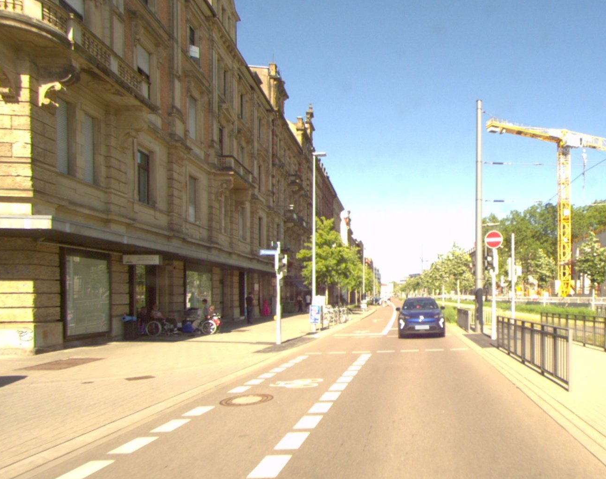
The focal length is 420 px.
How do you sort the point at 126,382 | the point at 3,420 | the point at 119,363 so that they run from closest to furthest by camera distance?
the point at 3,420
the point at 126,382
the point at 119,363

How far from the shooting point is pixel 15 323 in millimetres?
13195

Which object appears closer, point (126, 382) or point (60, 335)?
point (126, 382)

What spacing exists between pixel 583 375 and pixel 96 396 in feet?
30.5

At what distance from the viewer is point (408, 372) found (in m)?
8.90

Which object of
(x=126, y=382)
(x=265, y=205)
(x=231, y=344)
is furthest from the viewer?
(x=265, y=205)

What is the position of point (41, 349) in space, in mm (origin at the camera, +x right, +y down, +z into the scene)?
(-6703, 3065, 13349)

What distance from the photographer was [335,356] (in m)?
12.1

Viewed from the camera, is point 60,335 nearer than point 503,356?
No

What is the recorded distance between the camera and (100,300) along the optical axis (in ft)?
52.4

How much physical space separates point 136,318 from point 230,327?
18.2 ft

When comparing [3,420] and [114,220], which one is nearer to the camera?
[3,420]

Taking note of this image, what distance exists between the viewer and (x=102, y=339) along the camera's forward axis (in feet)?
52.6

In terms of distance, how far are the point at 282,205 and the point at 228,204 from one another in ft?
31.9

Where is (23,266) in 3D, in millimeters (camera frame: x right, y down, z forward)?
(-6927, 844, 13382)

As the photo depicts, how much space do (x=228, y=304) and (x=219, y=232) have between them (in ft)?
15.0

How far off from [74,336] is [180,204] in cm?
840

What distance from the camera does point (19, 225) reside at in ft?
38.0

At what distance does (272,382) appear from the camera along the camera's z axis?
28.8ft

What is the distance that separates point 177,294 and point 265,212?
15.3 metres

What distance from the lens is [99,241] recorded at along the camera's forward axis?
13187mm

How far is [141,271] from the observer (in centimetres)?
2070

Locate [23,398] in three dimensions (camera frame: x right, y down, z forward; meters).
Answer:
(-4.81, 2.93, 8.89)
